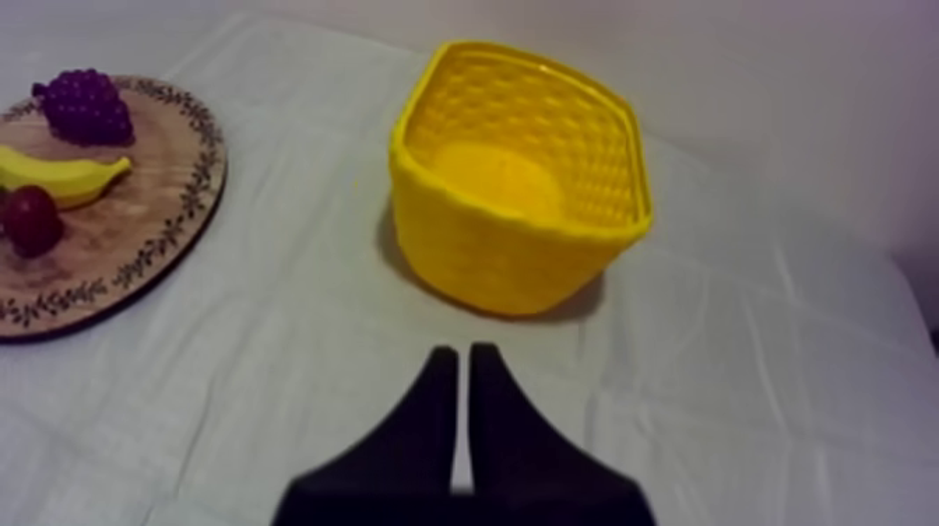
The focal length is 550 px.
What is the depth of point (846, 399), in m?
0.445
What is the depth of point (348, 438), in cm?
30.6
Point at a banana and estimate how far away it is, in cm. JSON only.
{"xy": [73, 179], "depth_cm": 32.5}
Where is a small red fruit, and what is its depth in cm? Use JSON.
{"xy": [34, 227], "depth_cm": 29.2}
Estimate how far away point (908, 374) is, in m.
0.503
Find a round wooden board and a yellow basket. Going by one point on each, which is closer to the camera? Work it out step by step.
Round wooden board: pixel (132, 232), depth ~ 34.2 cm
Yellow basket: pixel (506, 223), depth ~ 30.8 cm
Compare the depths: 30.8 < 34.2
Closer to the camera: yellow basket
